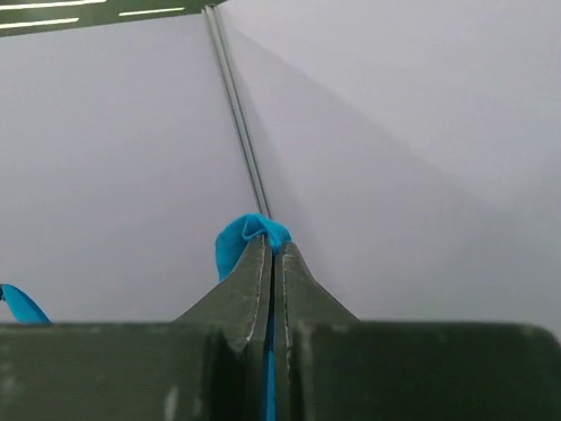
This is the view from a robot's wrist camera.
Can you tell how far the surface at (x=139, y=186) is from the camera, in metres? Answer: It's roughly 1.046 metres from the lens.
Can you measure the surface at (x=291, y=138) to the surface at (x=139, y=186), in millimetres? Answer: ~396 millimetres
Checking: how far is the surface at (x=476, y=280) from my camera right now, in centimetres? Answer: Depth: 91.8 centimetres.
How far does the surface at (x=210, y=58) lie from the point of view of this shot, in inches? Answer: I'd say 46.9 inches.
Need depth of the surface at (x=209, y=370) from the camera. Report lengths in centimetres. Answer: The depth is 4.0 centimetres.
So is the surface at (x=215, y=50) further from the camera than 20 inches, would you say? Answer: yes
